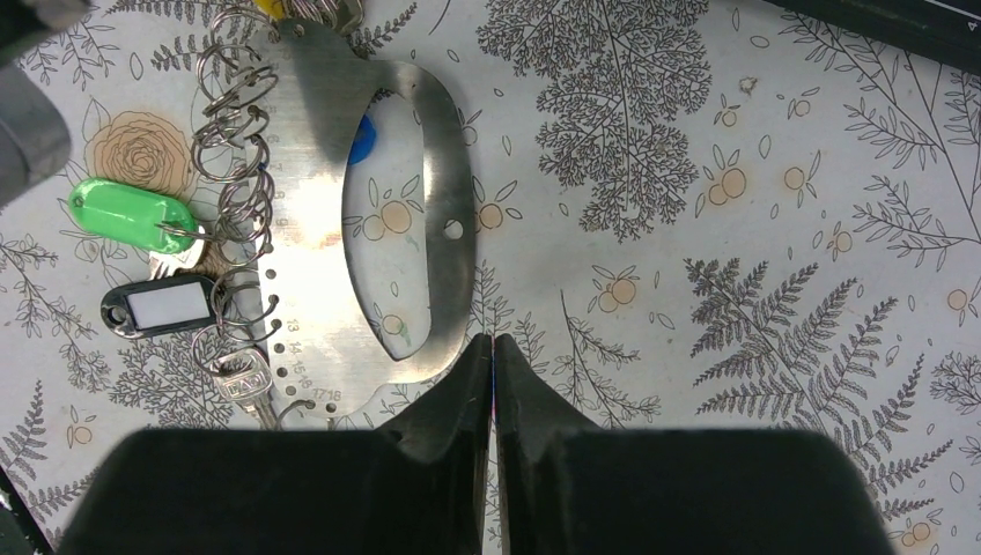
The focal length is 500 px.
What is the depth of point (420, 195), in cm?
19.4
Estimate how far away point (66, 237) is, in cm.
19.4
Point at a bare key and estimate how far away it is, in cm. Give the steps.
Location: (243, 386)
Edges: (234, 353), (256, 417)
Span in pixels = sqrt((256 - 234)^2 + (417 - 353)^2) = 68 px
Physical span: about 2.9 cm
Depth = focal length * physical span / span in pixels = 500 * 2.9 / 68 = 21.3 cm
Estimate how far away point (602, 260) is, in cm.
19.9
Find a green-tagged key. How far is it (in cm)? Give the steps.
Location: (120, 213)
Edges: (124, 242), (140, 189)
Span in pixels = sqrt((140 - 124)^2 + (242 - 189)^2) = 55 px
Physical span: about 2.2 cm
Depth = focal length * physical span / span in pixels = 500 * 2.2 / 55 = 20.0 cm
